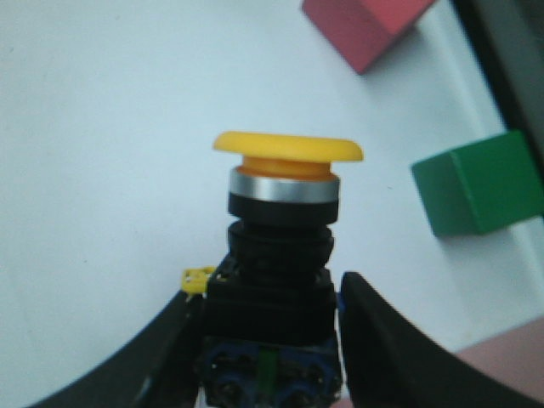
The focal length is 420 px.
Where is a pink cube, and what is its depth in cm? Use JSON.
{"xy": [361, 27], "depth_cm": 24.8}
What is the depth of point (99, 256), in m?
0.247
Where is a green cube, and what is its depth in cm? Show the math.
Pixel: (480, 187)
Endpoints: (466, 145), (495, 230)
Apparent size = sqrt((495 - 466)^2 + (230 - 145)^2) = 90 px
True size ≈ 5.0 cm
Depth = focal length * true size / apparent size = 420 * 5.0 / 90 = 23.3 cm
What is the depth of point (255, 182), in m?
0.098
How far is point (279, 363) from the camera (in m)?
0.102
